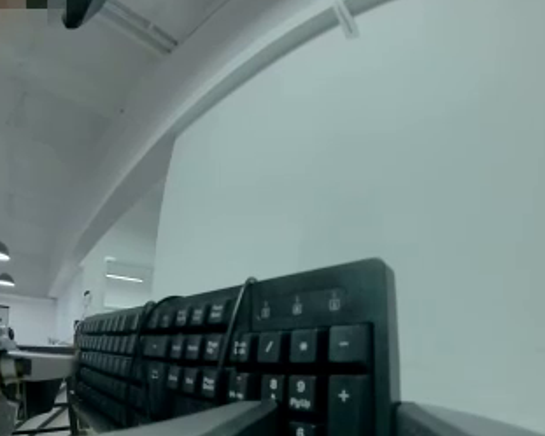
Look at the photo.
distance from camera to the surface at (260,93) = 102.0cm
the surface at (97,305) depth estimate = 412.9cm
deeper object, the surface at (321,32) vs the surface at (218,130) = The surface at (218,130)
less depth (the surface at (456,58) vs the surface at (139,210)) = The surface at (456,58)
